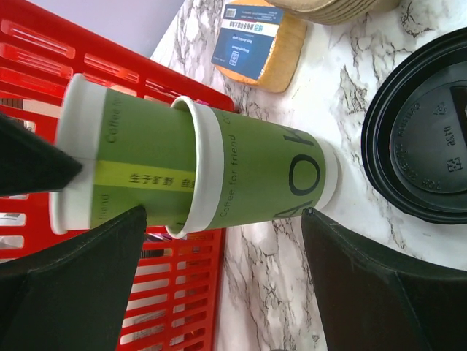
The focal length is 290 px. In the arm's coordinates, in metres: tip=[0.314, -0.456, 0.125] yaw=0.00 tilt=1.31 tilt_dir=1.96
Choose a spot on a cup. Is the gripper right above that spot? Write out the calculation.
Cup: pixel (132, 142)
Going straight down, the gripper lands at: (223, 215)
Error right in the picture: about -0.004 m
Error up in the picture: about 0.032 m
Picture right, in the arm's axes = (cos(yaw), sin(yaw)) = (cos(0.00), sin(0.00)) = (1.000, 0.000)
Picture up, in the arm's axes = (-sin(yaw), cos(yaw)) = (0.000, 1.000)
Move = error right * picture right + error up * picture up = -0.004 * (1.000, 0.000) + 0.032 * (0.000, 1.000) = (-0.004, 0.032) m
Target = tip + move = (0.314, -0.456) + (-0.004, 0.032) = (0.310, -0.424) m
Length of the move = sqrt((-0.004)^2 + 0.032^2) = 0.032 m
Lined up (within 0.02 m)? 0.032 >= 0.02, so no
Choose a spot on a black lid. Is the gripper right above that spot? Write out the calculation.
Black lid: pixel (414, 135)
Going straight down, the gripper lands at: (223, 215)
Error right in the picture: about 0.060 m
Error up in the picture: about 0.045 m
Picture right, in the arm's axes = (cos(yaw), sin(yaw)) = (cos(0.00), sin(0.00)) = (1.000, 0.000)
Picture up, in the arm's axes = (-sin(yaw), cos(yaw)) = (0.000, 1.000)
Move = error right * picture right + error up * picture up = 0.060 * (1.000, 0.000) + 0.045 * (0.000, 1.000) = (0.060, 0.045) m
Target = tip + move = (0.314, -0.456) + (0.060, 0.045) = (0.374, -0.411) m
Length of the move = sqrt(0.060^2 + 0.045^2) = 0.075 m
Lined up (within 0.02 m)? 0.075 >= 0.02, so no
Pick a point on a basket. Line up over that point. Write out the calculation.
Basket: pixel (44, 49)
Going straight down, the gripper lands at: (223, 215)
Error right in the picture: about -0.093 m
Error up in the picture: about 0.120 m
Picture right, in the arm's axes = (cos(yaw), sin(yaw)) = (cos(0.00), sin(0.00)) = (1.000, 0.000)
Picture up, in the arm's axes = (-sin(yaw), cos(yaw)) = (0.000, 1.000)
Move = error right * picture right + error up * picture up = -0.093 * (1.000, 0.000) + 0.120 * (0.000, 1.000) = (-0.093, 0.120) m
Target = tip + move = (0.314, -0.456) + (-0.093, 0.120) = (0.221, -0.336) m
Length of the move = sqrt((-0.093)^2 + 0.120^2) = 0.152 m
Lined up before the move (within 0.02 m)? 0.152 >= 0.02, so no
